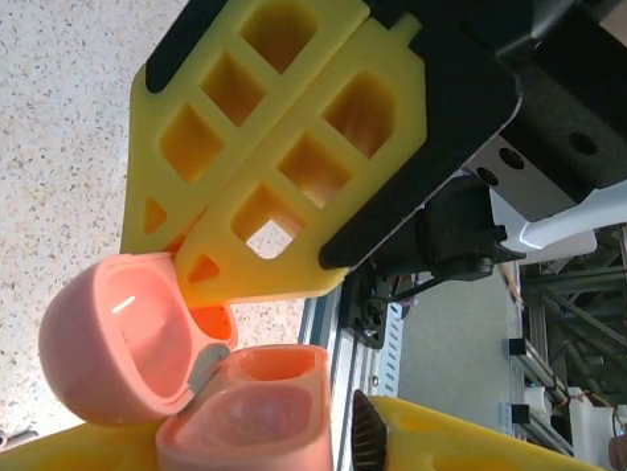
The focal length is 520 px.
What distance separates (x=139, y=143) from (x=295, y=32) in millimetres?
33

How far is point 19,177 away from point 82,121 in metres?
0.06

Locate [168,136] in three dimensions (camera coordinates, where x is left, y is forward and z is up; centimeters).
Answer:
(2.6, 8.9, 1.7)

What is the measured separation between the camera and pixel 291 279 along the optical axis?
0.280 feet

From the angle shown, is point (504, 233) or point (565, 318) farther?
point (565, 318)

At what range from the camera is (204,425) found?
0.07m

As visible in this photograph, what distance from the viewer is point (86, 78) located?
11.85 inches

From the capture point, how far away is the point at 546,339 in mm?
3715

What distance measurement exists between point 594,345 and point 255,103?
404.0 cm

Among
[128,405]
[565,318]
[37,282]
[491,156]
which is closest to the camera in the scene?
[128,405]

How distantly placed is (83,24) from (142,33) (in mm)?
46

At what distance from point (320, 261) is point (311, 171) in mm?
16

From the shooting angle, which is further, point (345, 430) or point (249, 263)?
point (345, 430)

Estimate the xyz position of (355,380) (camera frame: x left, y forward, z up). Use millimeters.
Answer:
(-37, 479, -133)

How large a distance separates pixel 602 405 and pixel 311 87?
3.962 ft

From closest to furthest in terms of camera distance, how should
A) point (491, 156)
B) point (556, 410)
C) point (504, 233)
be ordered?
point (491, 156) → point (504, 233) → point (556, 410)

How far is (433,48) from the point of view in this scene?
0.253 ft

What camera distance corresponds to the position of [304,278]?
85mm

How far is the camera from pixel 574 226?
1.342 feet

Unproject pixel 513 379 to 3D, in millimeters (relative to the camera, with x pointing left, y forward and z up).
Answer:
(-332, 884, -239)

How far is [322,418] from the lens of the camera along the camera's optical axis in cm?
6.6

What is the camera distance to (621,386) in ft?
11.34

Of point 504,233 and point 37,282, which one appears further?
point 504,233
